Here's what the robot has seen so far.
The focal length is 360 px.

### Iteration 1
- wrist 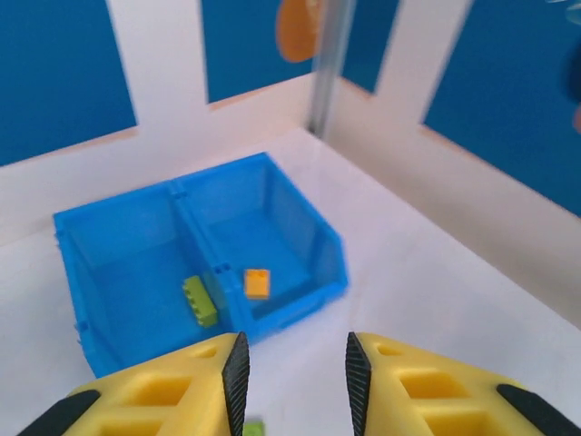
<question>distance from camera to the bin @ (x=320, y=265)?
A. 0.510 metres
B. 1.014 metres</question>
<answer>A</answer>
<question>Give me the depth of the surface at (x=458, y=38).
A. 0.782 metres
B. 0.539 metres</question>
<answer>B</answer>
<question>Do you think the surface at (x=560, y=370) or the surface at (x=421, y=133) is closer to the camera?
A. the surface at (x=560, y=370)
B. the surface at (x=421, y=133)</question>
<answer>A</answer>

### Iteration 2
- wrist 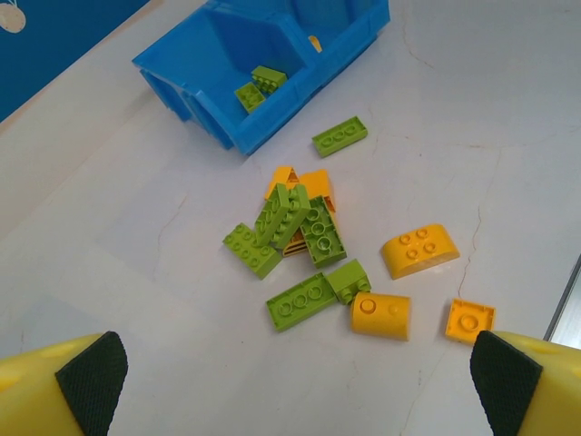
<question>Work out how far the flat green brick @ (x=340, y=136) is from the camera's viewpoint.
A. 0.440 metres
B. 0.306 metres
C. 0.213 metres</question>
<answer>A</answer>
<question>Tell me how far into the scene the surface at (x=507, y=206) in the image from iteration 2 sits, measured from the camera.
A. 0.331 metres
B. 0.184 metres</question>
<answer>A</answer>

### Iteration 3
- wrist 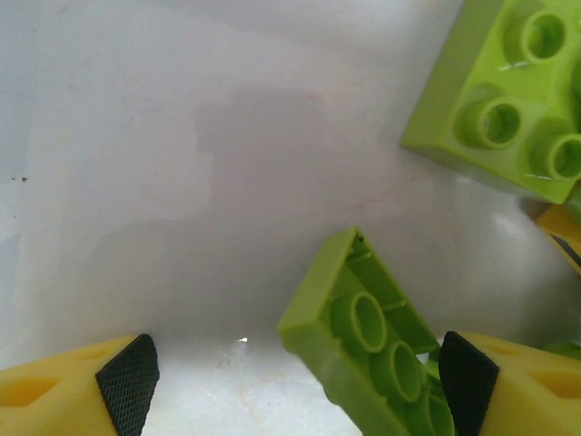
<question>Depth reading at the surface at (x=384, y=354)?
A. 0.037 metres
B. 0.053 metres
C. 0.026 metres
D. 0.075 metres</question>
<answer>D</answer>
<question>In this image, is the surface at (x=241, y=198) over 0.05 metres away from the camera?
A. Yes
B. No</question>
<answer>A</answer>

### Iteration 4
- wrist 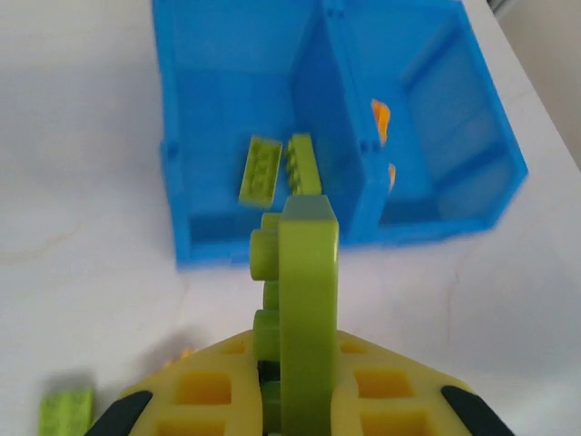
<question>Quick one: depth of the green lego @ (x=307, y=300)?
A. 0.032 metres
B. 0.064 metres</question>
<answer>B</answer>
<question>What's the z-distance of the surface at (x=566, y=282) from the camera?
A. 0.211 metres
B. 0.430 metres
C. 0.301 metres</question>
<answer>B</answer>

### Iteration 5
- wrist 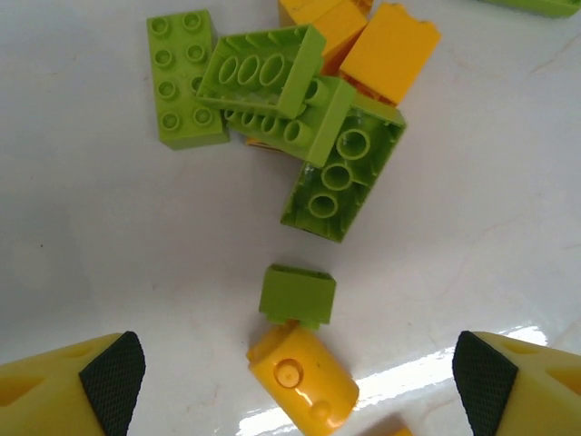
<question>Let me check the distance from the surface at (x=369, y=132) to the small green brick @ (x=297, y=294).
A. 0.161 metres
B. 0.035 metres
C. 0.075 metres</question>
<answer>C</answer>

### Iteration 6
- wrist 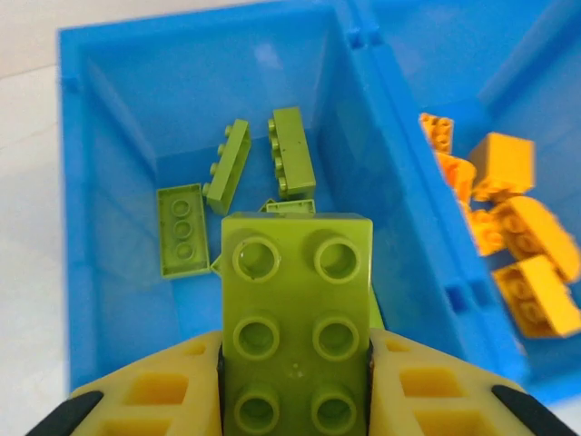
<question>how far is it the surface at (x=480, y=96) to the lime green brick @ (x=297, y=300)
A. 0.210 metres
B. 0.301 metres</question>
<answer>B</answer>
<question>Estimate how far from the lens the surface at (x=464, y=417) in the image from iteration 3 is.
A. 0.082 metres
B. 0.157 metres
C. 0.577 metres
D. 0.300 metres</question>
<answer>A</answer>
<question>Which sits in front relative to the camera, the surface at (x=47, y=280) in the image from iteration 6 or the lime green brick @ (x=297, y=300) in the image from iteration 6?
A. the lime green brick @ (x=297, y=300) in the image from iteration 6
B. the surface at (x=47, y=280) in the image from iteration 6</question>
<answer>A</answer>
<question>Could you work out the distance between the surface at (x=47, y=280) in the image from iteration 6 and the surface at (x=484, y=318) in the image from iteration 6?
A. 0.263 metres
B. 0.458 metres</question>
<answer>A</answer>
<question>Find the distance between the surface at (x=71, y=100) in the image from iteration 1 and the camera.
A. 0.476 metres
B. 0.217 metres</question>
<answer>A</answer>
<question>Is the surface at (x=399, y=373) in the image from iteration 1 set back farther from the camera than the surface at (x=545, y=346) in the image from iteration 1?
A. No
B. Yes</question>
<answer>A</answer>
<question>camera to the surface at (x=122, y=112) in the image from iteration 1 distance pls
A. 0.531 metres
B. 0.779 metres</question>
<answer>A</answer>
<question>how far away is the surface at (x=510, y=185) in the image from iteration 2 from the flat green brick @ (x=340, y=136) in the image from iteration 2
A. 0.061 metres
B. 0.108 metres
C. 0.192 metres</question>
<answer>C</answer>
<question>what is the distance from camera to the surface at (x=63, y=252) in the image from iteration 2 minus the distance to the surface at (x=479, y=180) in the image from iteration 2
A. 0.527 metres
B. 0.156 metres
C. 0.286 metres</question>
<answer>B</answer>
